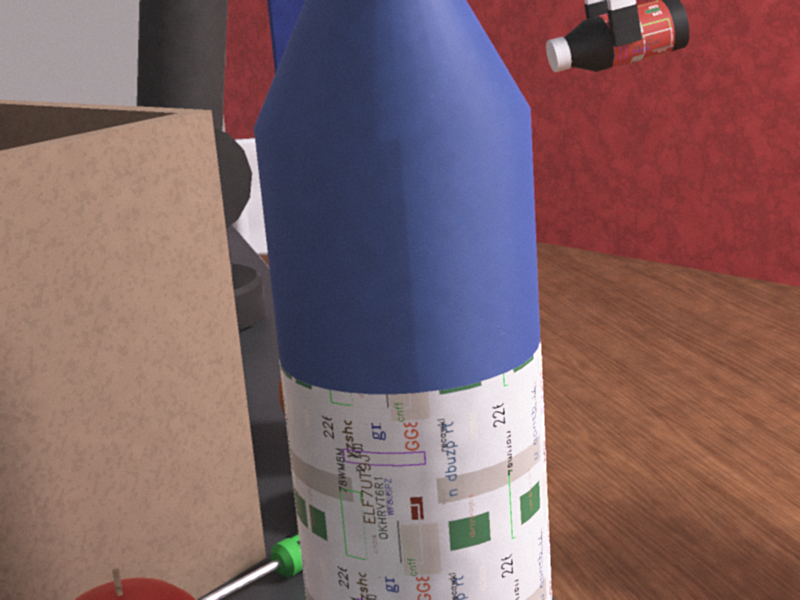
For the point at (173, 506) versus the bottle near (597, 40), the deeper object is the bottle near (597, 40).
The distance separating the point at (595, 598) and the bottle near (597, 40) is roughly 1343 mm.
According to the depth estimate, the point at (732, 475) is 2592 mm from the camera.
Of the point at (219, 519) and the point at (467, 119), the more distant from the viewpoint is the point at (219, 519).
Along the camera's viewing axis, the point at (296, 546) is 562 mm out.
